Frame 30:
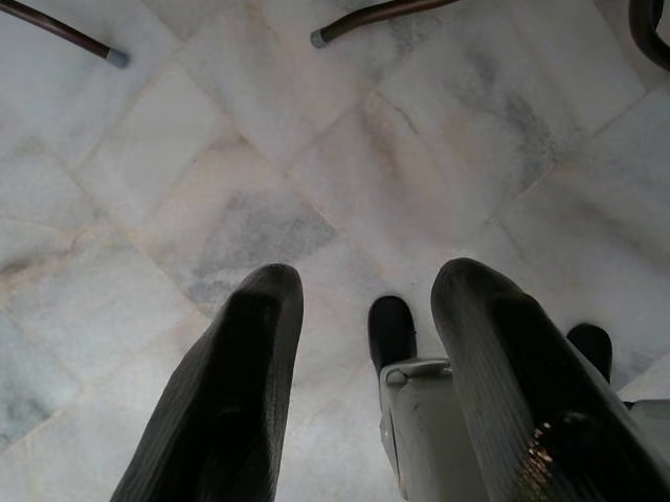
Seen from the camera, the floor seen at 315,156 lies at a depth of 0.695 meters.
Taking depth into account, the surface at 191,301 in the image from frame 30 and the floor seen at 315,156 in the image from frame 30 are 0.312 meters apart.
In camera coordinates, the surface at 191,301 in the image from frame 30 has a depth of 0.698 meters.
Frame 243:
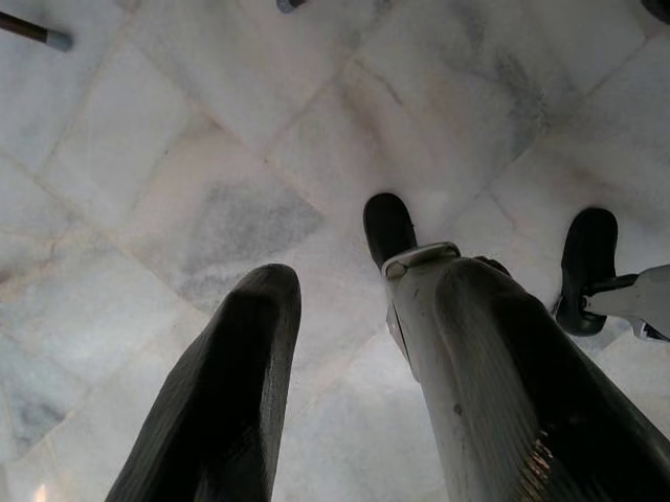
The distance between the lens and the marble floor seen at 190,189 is 0.667 meters.
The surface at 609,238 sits 0.624 meters from the camera.
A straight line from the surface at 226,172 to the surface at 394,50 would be 0.308 meters long.
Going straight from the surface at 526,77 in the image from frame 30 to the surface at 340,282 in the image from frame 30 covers 0.441 meters.
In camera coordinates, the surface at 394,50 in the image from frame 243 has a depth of 0.627 meters.
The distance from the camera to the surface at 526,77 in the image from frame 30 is 0.682 meters.
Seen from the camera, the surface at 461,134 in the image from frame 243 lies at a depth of 0.638 meters.
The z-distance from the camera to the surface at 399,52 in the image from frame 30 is 0.696 meters.
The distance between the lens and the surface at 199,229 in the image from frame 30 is 0.703 meters.
